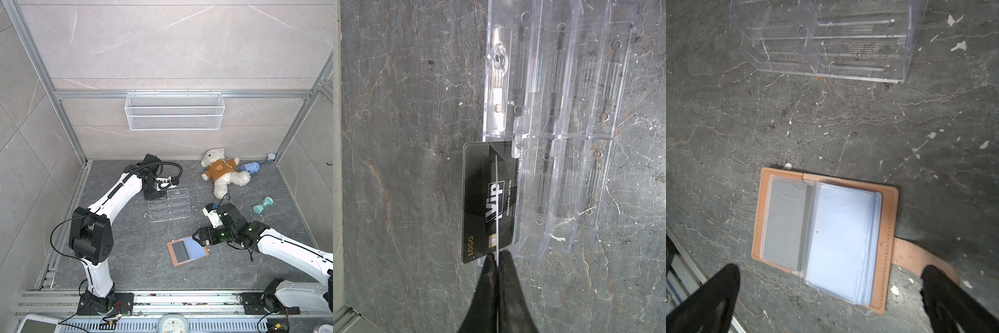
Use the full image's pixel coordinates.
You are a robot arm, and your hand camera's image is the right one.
Query: how far from the grey card @ (787,222) are the gripper tips right now
Roughly is fine. Reply in plain English.
Result: My estimate: 124 millimeters.
Query: How far forward of the tool tip is the strap @ (916,254), along the tool axis? Roughly is fine. Reply in plain English.
Result: 45 millimeters or so.
Query: In which lateral direction, left or right, does the strap @ (916,254) sit relative to the gripper? Reply in plain English.
Result: Should be right.
